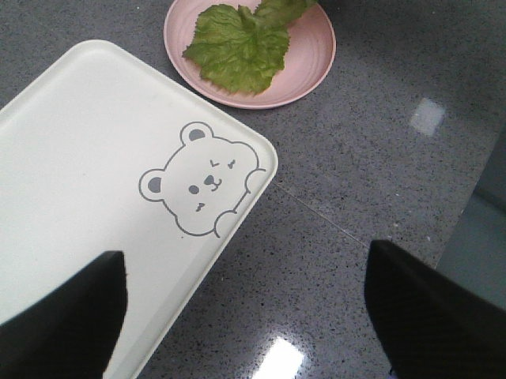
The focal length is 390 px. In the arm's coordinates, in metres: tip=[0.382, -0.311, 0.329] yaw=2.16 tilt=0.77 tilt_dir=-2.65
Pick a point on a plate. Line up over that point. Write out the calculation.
Plate: at (310, 55)
Going straight down, the gripper lands at: (210, 310)
Gap right in the image ≈ 0.112 m
Gap up in the image ≈ 0.291 m
Image right, in the arm's axes = (cos(yaw), sin(yaw)) = (cos(2.16), sin(2.16)) = (-0.556, 0.831)
Image up, in the arm's axes = (-sin(yaw), cos(yaw)) = (-0.831, -0.556)
Move = gap right × image right + gap up × image up = 0.112 × (-0.556, 0.831) + 0.291 × (-0.831, -0.556) = (-0.304, -0.069) m
Target = tip + move = (0.382, -0.311) + (-0.304, -0.069) = (0.078, -0.380) m
Length of the move = √((-0.304)² + (-0.069)²) = 0.312 m
Lined up to begin with (within 0.02 m)? 0.312 ≥ 0.02, so no
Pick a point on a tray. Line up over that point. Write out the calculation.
Tray: at (118, 161)
Going straight down, the gripper lands at: (210, 310)
Gap right in the image ≈ -0.097 m
Gap up in the image ≈ 0.144 m
Image right, in the arm's axes = (cos(yaw), sin(yaw)) = (cos(2.16), sin(2.16)) = (-0.556, 0.831)
Image up, in the arm's axes = (-sin(yaw), cos(yaw)) = (-0.831, -0.556)
Move = gap right × image right + gap up × image up = -0.097 × (-0.556, 0.831) + 0.144 × (-0.831, -0.556) = (-0.066, -0.161) m
Target = tip + move = (0.382, -0.311) + (-0.066, -0.161) = (0.316, -0.472) m
Length of the move = √((-0.066)² + (-0.161)²) = 0.174 m
Lined up to begin with (within 0.02 m)? 0.174 ≥ 0.02, so no
